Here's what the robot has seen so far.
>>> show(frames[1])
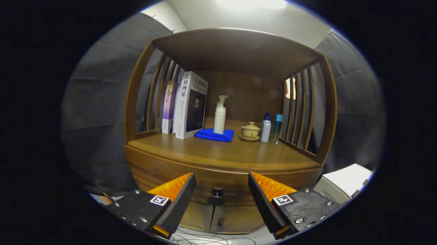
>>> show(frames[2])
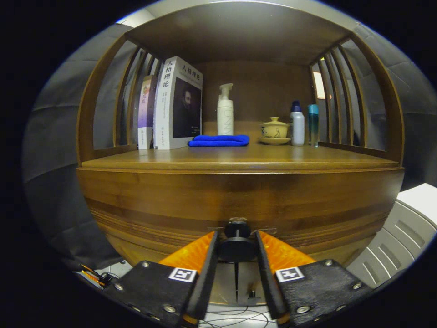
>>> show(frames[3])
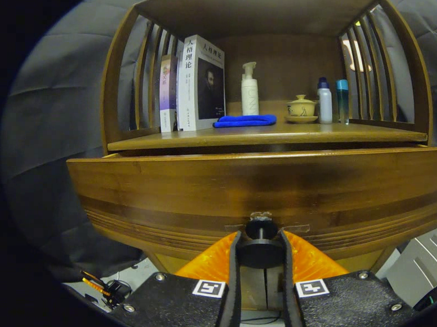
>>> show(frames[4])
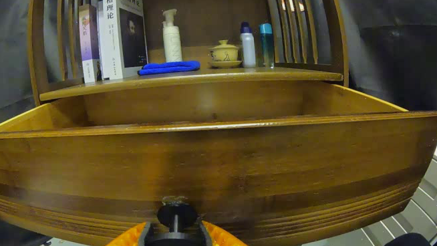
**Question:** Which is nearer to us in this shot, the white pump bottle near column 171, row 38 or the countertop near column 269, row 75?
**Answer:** The countertop is closer.

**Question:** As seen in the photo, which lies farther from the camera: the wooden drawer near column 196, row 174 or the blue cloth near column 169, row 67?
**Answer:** The blue cloth lies farther out.

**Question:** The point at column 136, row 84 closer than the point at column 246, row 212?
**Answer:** no

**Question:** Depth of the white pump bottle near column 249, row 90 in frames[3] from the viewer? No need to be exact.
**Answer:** 42 cm.

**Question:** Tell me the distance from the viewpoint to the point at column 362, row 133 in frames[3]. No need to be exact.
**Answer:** Close to 17 cm.

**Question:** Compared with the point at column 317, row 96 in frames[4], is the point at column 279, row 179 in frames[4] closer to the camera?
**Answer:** yes

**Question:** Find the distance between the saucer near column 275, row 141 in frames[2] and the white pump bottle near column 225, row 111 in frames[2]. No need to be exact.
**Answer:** Roughly 15 cm in a straight line.

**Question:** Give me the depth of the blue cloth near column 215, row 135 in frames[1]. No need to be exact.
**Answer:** Close to 41 cm.

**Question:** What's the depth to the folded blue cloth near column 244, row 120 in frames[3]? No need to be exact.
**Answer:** The camera is 41 cm from the folded blue cloth near column 244, row 120 in frames[3].

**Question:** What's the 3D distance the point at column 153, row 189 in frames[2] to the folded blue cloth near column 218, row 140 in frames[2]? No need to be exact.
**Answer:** The distance is about 22 cm.

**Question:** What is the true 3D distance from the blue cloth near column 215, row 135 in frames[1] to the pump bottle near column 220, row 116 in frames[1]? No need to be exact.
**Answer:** It's about 9 cm.

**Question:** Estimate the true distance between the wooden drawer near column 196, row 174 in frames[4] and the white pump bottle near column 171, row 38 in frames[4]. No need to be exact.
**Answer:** The distance is about 48 cm.

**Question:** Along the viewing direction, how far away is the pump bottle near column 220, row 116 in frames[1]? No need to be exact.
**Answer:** Around 44 cm.

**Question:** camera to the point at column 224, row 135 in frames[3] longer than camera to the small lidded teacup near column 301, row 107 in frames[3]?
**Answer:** no

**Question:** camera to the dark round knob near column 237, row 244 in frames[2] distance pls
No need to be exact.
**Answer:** About 11 cm from the camera.

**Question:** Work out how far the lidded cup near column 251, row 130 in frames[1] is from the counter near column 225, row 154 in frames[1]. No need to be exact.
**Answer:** Around 18 cm.

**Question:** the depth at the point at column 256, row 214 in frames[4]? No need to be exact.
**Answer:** The depth is 16 cm.

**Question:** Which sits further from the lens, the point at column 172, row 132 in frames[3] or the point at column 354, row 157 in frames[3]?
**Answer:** The point at column 172, row 132 in frames[3], by depth.

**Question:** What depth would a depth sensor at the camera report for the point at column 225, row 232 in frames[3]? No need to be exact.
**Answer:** It's about 16 cm away.

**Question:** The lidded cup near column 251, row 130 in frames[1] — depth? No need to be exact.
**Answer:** Close to 41 cm.

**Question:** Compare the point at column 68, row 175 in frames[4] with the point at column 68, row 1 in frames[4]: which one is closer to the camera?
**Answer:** It's the point at column 68, row 175 in frames[4].

